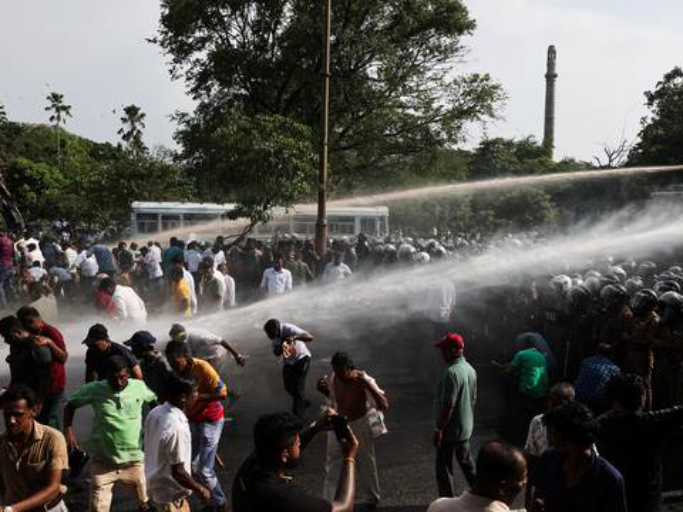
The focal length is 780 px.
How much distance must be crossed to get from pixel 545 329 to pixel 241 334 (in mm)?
6085

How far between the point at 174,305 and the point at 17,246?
379 inches

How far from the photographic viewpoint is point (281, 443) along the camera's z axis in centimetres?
351

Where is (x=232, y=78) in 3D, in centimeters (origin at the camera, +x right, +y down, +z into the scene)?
(-392, -639, 2834)

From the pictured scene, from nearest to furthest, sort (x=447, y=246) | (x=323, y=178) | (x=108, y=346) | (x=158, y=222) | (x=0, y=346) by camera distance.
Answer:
(x=108, y=346) < (x=0, y=346) < (x=323, y=178) < (x=447, y=246) < (x=158, y=222)

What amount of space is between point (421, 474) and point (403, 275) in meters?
10.2

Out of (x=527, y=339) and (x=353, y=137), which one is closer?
(x=527, y=339)

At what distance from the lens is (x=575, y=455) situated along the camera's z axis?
379 cm

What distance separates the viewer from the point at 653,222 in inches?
888

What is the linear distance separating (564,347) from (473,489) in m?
7.65

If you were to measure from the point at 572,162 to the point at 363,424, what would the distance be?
53.1m

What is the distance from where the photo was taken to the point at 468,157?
128 feet

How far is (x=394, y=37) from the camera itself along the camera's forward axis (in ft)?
91.6

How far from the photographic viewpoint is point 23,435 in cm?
458

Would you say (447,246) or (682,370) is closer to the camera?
(682,370)

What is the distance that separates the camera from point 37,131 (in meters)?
72.3

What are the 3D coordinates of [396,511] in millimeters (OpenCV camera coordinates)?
(469, 2184, 6658)

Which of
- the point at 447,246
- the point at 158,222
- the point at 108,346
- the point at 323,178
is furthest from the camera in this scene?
the point at 158,222

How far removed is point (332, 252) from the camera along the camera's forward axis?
1882cm

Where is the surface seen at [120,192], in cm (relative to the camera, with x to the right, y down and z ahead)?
(-823, -236, 2945)

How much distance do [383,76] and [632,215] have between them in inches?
406

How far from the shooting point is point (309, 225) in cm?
3079

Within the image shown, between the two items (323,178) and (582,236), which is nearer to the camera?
(323,178)
